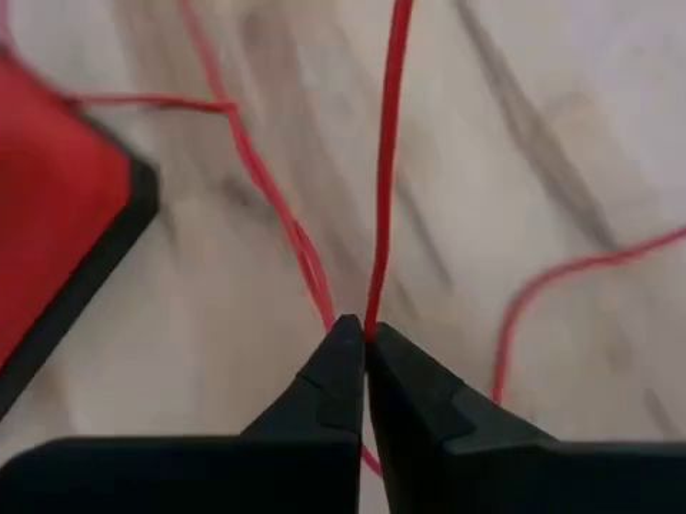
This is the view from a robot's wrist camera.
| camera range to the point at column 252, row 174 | 13.9 cm |
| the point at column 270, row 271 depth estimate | 13.5 cm |
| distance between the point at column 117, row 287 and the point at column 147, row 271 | 1.1 cm |
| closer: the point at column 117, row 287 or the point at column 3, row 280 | The point at column 3, row 280 |
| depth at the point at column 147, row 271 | 13.8 cm |
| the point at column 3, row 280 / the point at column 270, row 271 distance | 6.8 cm |
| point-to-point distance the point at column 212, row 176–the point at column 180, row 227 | 1.8 cm |
